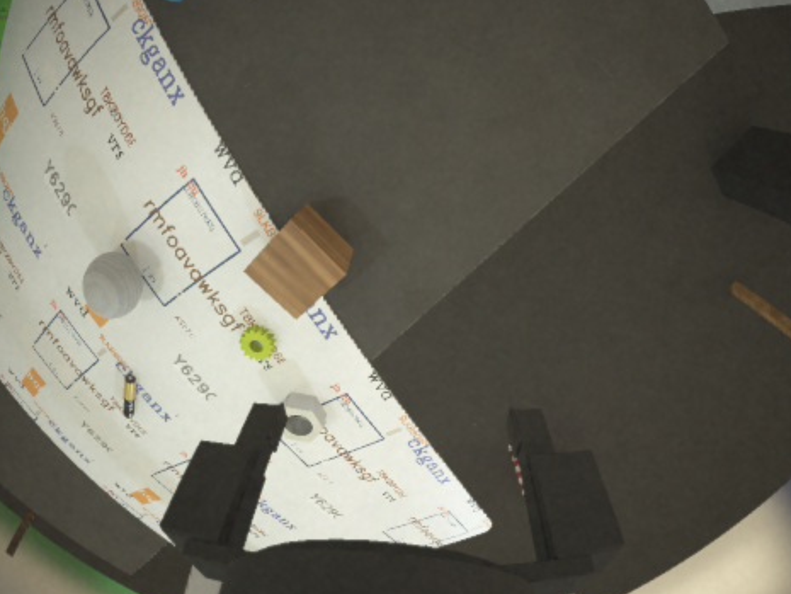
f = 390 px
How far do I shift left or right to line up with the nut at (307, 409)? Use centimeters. left by 6.9
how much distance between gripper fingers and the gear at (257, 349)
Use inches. 5.5
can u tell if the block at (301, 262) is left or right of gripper left
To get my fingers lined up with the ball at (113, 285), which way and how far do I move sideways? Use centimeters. left by 17.1
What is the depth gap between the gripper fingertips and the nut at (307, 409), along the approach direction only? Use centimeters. 8.3
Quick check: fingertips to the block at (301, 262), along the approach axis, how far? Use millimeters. 66
